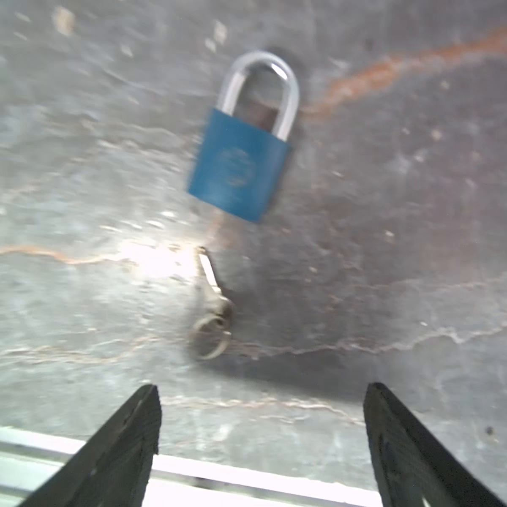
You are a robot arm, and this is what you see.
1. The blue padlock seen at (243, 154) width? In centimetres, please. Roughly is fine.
I'd put it at 2 centimetres.
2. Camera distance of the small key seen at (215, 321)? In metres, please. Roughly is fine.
Maybe 0.11 metres.
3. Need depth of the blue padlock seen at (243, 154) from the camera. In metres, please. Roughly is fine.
The camera is 0.08 metres from the blue padlock seen at (243, 154).
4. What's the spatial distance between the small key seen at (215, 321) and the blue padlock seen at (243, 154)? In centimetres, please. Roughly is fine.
About 6 centimetres, straight-line.
